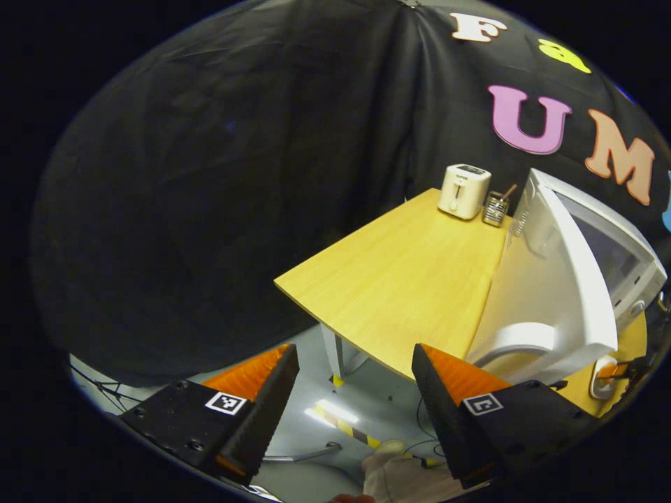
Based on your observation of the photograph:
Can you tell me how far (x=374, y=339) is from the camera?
0.29m

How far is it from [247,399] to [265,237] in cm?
52.9

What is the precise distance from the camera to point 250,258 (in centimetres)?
55.9

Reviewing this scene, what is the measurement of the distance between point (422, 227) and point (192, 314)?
2.278 ft

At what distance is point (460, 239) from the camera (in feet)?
1.68

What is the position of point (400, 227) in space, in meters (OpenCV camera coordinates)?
(0.169, -0.072, 0.559)

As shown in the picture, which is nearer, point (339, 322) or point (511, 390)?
point (511, 390)

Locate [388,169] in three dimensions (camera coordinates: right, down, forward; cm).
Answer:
(21.2, -38.9, 85.1)

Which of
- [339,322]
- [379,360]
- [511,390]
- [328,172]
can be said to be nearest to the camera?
[511,390]

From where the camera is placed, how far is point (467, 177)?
530 mm

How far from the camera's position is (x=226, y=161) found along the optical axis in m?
0.39

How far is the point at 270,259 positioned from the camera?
0.61 m

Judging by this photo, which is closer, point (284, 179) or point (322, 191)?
point (284, 179)

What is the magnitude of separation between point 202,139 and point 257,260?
1.232ft

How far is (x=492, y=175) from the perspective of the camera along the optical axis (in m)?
0.67

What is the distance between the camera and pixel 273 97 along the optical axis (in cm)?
37.1

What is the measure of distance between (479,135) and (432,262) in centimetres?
67.1

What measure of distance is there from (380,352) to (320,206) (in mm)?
496

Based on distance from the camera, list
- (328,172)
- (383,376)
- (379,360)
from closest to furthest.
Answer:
1. (379,360)
2. (328,172)
3. (383,376)

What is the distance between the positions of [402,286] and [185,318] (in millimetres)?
576

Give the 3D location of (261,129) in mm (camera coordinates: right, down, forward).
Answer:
(-171, -302, 404)

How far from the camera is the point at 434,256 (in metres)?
0.46

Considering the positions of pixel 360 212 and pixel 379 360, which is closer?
pixel 379 360
